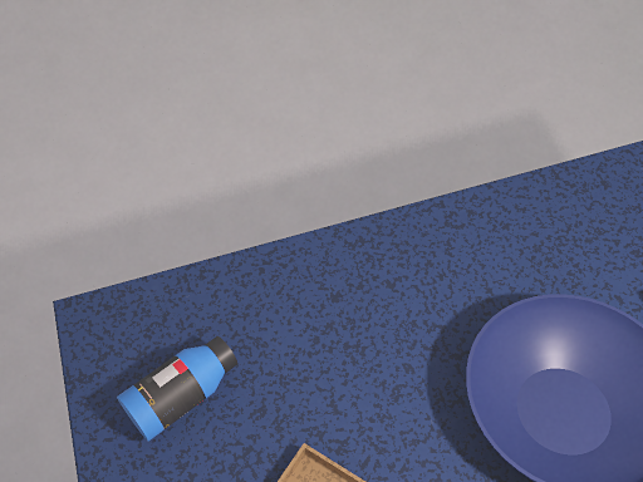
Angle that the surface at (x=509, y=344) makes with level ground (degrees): 40
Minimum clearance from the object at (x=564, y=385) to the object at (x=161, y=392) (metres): 0.189
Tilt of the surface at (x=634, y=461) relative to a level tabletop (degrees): 39
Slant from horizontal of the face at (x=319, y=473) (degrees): 1
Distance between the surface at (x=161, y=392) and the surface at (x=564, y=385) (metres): 0.333
